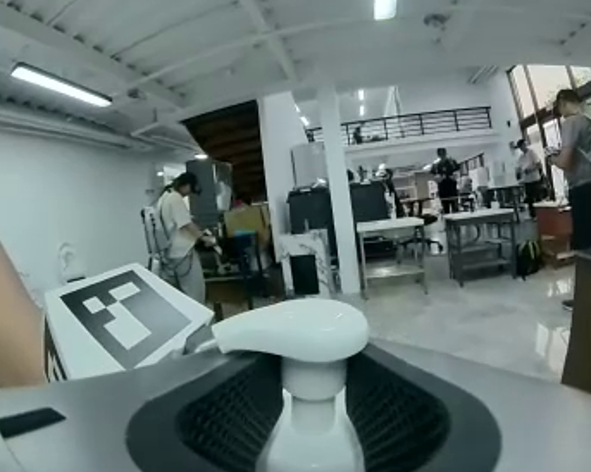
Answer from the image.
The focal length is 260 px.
Tell me: the point at column 445, row 348 or the point at column 116, row 204, which is nearer the camera? Reply in plain English. When the point at column 445, row 348 and the point at column 116, row 204 are compared by distance to the camera, the closer is the point at column 445, row 348.
How far is the point at column 438, row 45 from where the picture was taken? Reply in plain English. In this image, the depth of the point at column 438, row 45 is roughly 8.0 feet.
is the point at column 178, row 31 behind the point at column 386, row 204 depth-wise nope
Please determine whether the point at column 343, row 73 is closer to the camera than the point at column 264, row 157. yep
How much distance lies between the point at column 343, row 73 and the point at column 445, row 348, point to point? Reply in plain English. The distance separating the point at column 343, row 73 and the point at column 445, row 348 is roughly 10.0 feet.
